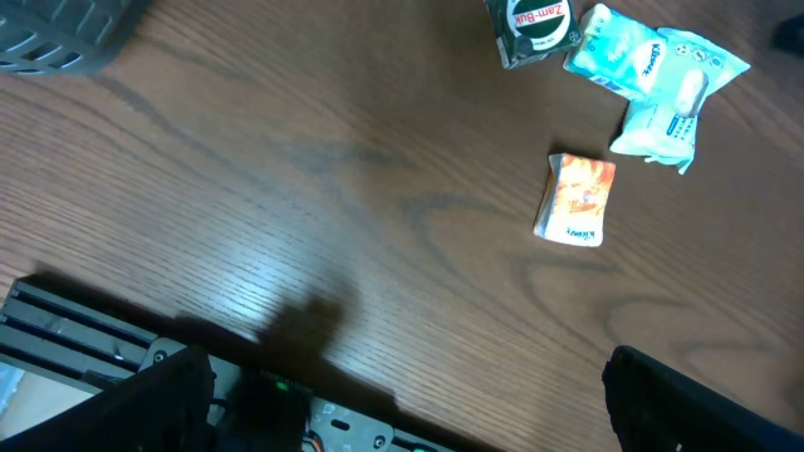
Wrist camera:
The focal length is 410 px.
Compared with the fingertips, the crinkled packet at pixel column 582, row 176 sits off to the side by 5.8 in to the right.
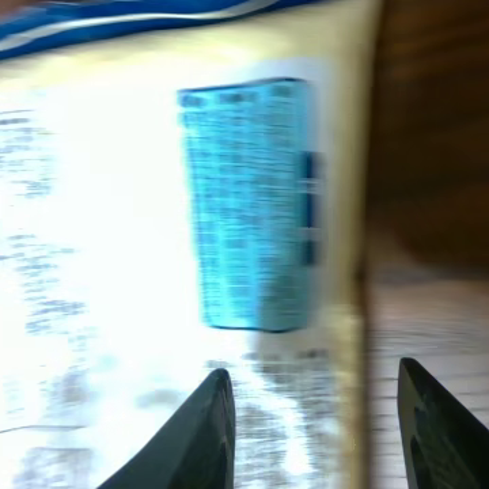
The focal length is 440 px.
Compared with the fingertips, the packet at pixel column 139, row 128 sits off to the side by 1.9 in to the left.
